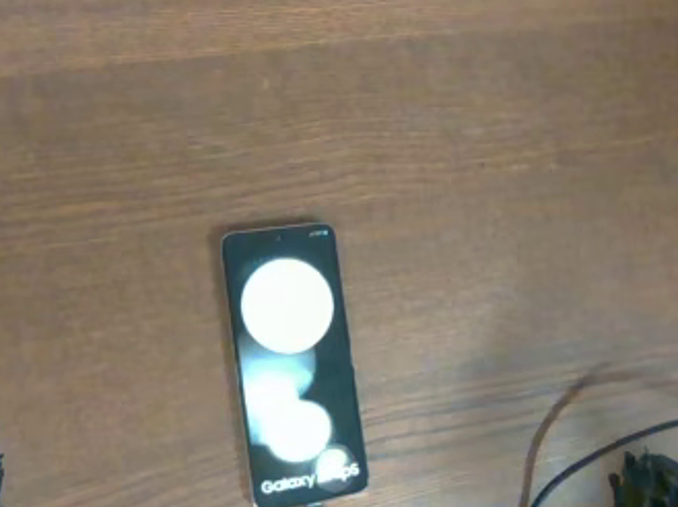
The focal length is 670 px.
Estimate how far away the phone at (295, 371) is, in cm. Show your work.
Actual size ~ 16.3 cm
Edges: (278, 230), (312, 502)
Size in the image = sqrt((312 - 278)**2 + (502 - 230)**2) = 274 px
Distance from the camera = focal length * actual size / size in the image = 670 * 16.3 / 274 = 39.9 cm
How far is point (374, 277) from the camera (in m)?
0.428
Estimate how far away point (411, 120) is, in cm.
44.9
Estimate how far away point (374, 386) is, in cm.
41.9
